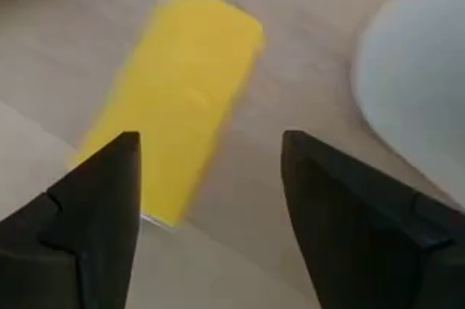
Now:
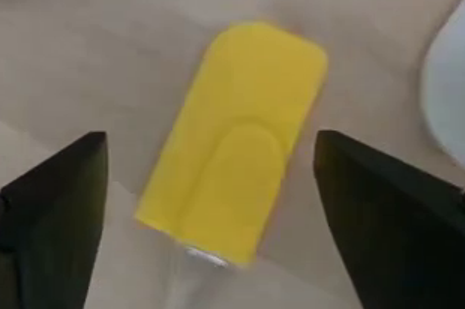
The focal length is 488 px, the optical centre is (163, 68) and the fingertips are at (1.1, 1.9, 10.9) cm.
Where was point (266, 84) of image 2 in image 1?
[204, 50]
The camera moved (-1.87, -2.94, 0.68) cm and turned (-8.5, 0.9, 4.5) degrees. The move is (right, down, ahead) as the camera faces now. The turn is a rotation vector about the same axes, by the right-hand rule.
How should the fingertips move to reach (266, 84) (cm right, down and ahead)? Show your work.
Same point in image 1: (204, 50)
Lens distortion: small
With the camera's turn undone = (204, 50) rotated by (8.5, -0.9, -4.5) degrees = (192, -26)
Disparity in y = -26 − 84 = -110 px
Pixels from centre = -26 − 68 = -94 px
Depth = (focal length × move down − pixels from centre × move ahead) / disparity = (488 × (-2.94) − (-94) × 0.68) / (-110) = (-1434.72 − (-63.92)) / (-110) = -1370.8 / (-110) = 12.5 cm
Right of the camera = (x − centre x) × depth / focal length = (266 − 163) × 12.5 / 488 = 2.6 cm
Down from the camera = (y − centre y) × depth / focal length = (84 − 68) × 12.5 / 488 = 0.4 cm
From the fingertips = (right, down, depth) − fingertips = (2.6, 0.4, 12.5) − (1.1, 1.9, 10.9) = (1.5, -1.5, 1.6) cm
Between the fingers? no
